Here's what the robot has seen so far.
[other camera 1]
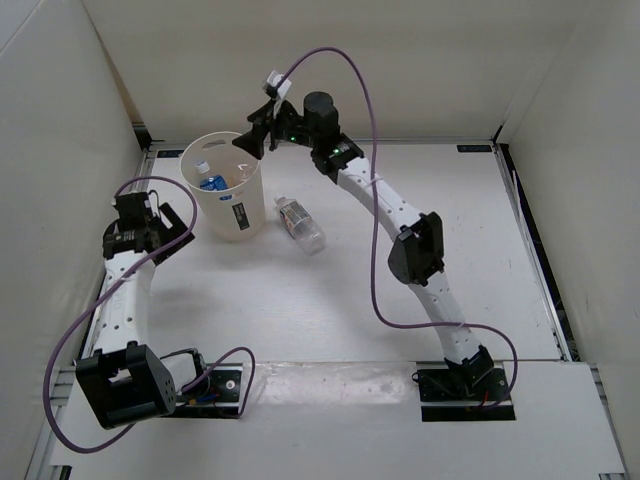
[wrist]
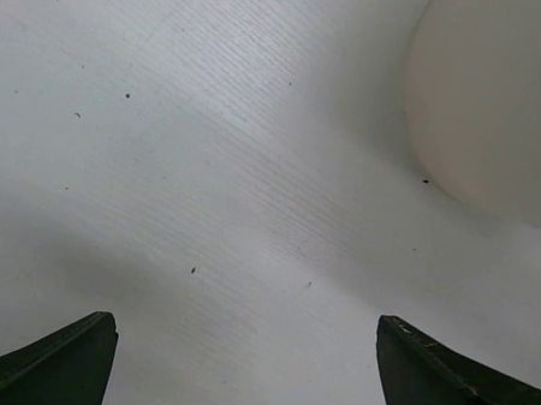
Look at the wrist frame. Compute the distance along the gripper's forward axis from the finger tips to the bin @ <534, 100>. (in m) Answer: approx. 0.082 m
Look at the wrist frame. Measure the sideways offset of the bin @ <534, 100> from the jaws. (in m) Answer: right by 0.109 m
